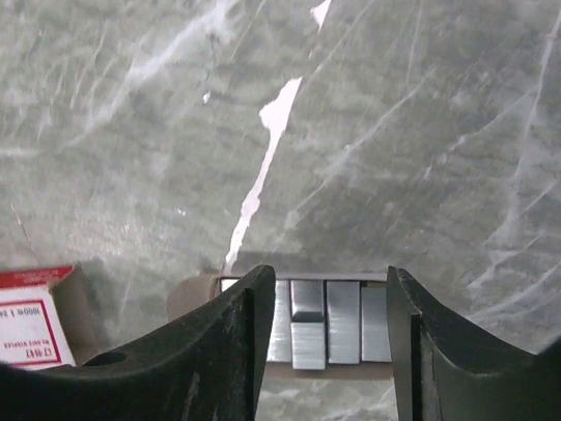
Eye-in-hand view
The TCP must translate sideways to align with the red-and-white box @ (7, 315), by 12 cm left.
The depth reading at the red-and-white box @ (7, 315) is 17 cm.
